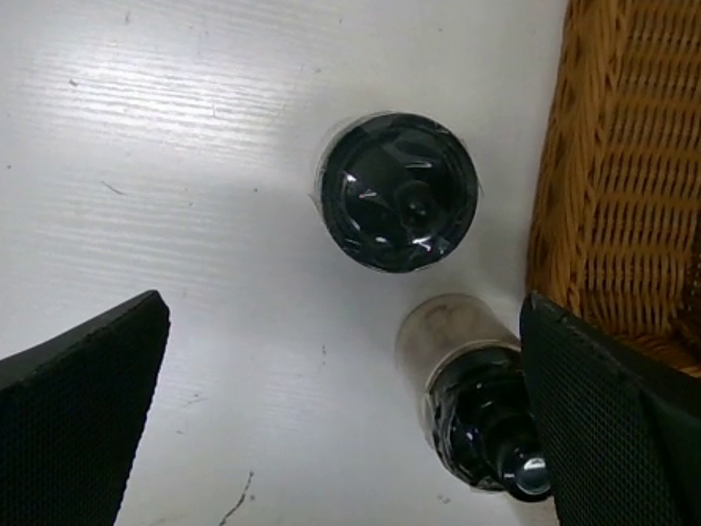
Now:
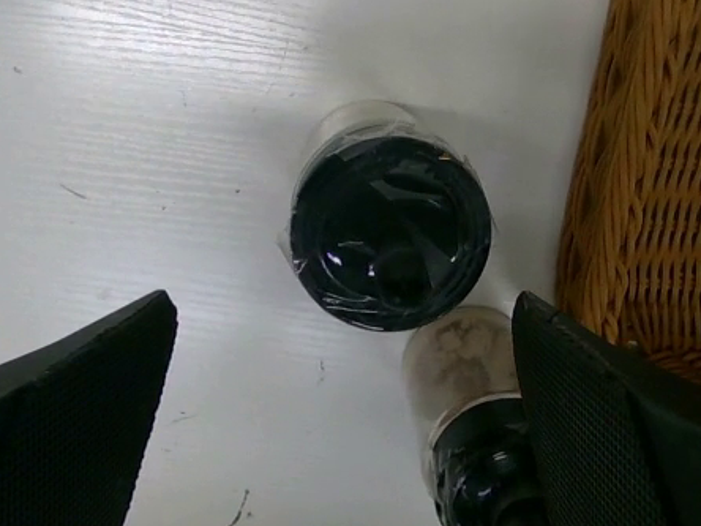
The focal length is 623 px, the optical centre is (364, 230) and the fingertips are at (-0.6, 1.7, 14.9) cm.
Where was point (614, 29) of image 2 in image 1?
[567, 60]
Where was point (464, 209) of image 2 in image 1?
[457, 172]
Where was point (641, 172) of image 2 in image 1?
[592, 164]
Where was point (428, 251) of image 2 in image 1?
[431, 201]
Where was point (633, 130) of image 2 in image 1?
[584, 130]
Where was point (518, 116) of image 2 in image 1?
[493, 131]
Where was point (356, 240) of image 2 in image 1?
[374, 192]
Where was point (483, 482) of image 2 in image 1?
[471, 420]
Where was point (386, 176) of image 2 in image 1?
[396, 143]
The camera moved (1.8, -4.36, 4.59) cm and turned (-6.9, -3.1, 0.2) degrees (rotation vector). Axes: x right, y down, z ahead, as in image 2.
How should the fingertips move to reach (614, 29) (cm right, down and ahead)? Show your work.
Same point in image 1: (567, 60)
Lens distortion: small
With the camera's turn undone = (567, 60) rotated by (6.9, 3.1, -0.2) degrees = (614, -29)
Parallax in y = -29 - 29 = -58 px
Pixels from centre = -29 - 230 = -259 px
Depth = (focal length · move down - pixels from centre · move ahead) / parallax = (623 · (-4.36) - (-259) · 4.59) / (-58) = (-2716.28 - (-1188.81)) / (-58) = -1527.47 / (-58) = 26.3 cm
Right of the camera = (x - centre x) · depth / focal length = (614 - 364) · 26.3 / 623 = 10.6 cm
Down from the camera = (y - centre y) · depth / focal length = (29 - 230) · 26.3 / 623 = -8.5 cm
Offset = (right, down, depth) - fingertips = (10.6, -8.5, 26.3) - (-0.6, 1.7, 14.9) = (11.2, -10.2, 11.4) cm
Between the fingers? no
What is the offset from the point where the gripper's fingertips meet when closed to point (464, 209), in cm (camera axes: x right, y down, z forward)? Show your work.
Same point in image 1: (457, 172)
Lens distortion: small
With the camera's turn undone = (457, 172) rotated by (6.9, 3.1, -0.2) degrees = (494, 94)
Parallax in y = 94 - 209 = -115 px
Pixels from centre = 94 - 230 = -136 px
Depth = (focal length · move down - pixels from centre · move ahead) / parallax = (623 · (-4.36) - (-136) · 4.59) / (-115) = (-2716.28 - (-624.24)) / (-115) = -2092.04 / (-115) = 18.2 cm
Right of the camera = (x - centre x) · depth / focal length = (464 - 364) · 18.2 / 623 = 2.9 cm
Down from the camera = (y - centre y) · depth / focal length = (209 - 230) · 18.2 / 623 = -0.6 cm
Offset = (right, down, depth) - fingertips = (2.9, -0.6, 18.2) - (-0.6, 1.7, 14.9) = (3.5, -2.3, 3.3) cm
Between the fingers? no
